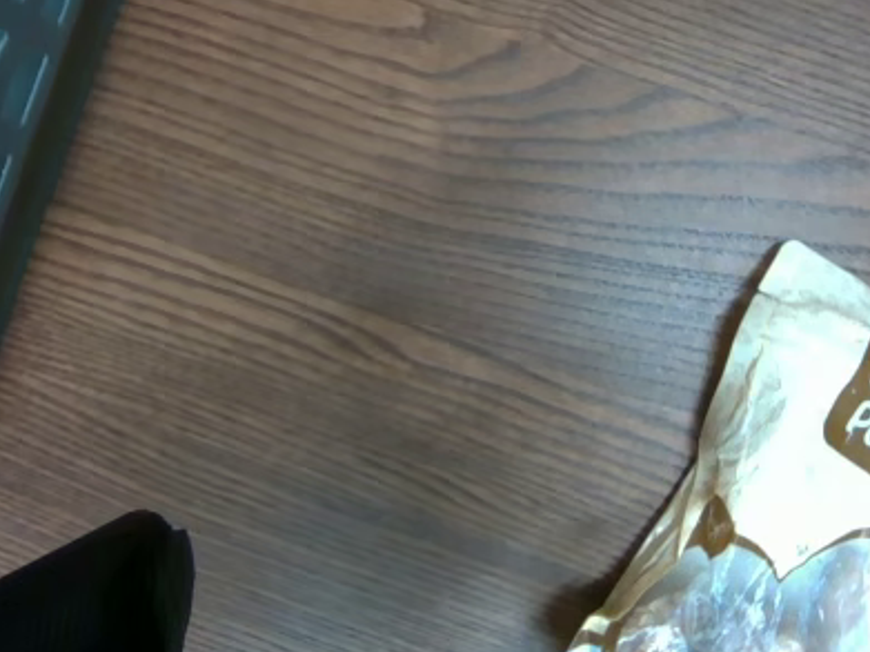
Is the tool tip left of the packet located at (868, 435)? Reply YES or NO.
YES
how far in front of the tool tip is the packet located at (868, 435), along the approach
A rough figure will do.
14 centimeters
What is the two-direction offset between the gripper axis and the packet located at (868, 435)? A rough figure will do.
12 centimeters to the right, 8 centimeters down
